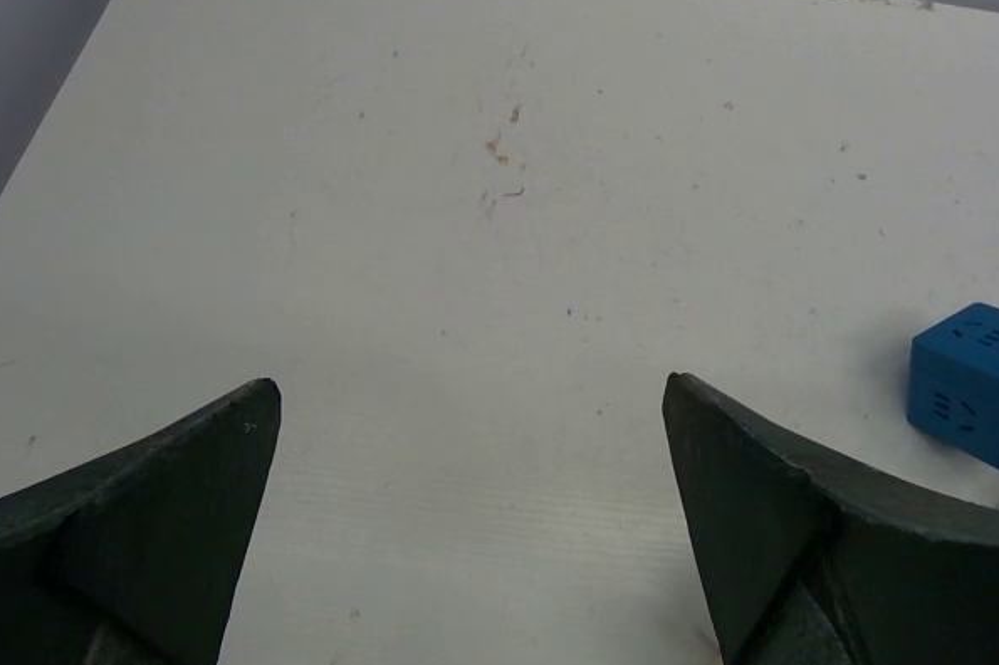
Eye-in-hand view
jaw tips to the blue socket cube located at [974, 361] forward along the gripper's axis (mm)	110
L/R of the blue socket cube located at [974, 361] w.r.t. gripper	right
